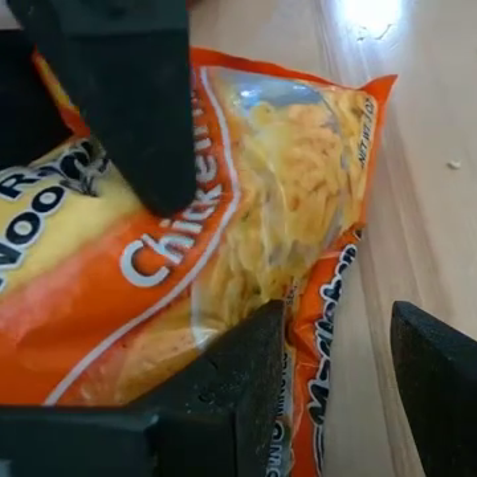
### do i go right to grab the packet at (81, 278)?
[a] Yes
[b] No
b

